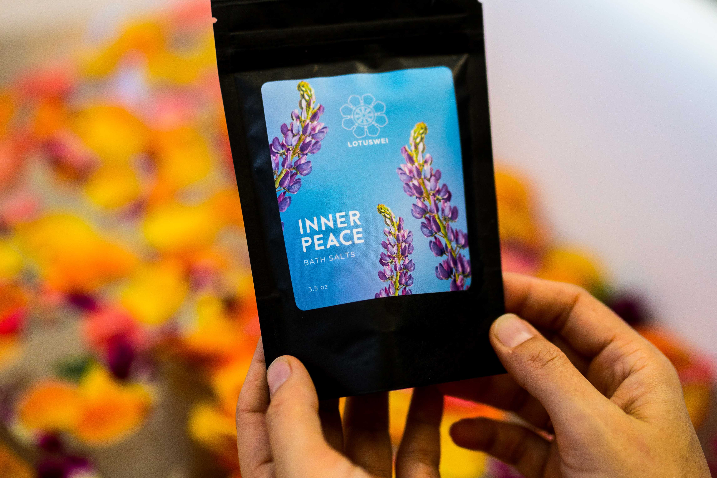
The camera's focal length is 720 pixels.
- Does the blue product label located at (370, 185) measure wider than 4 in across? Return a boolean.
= false
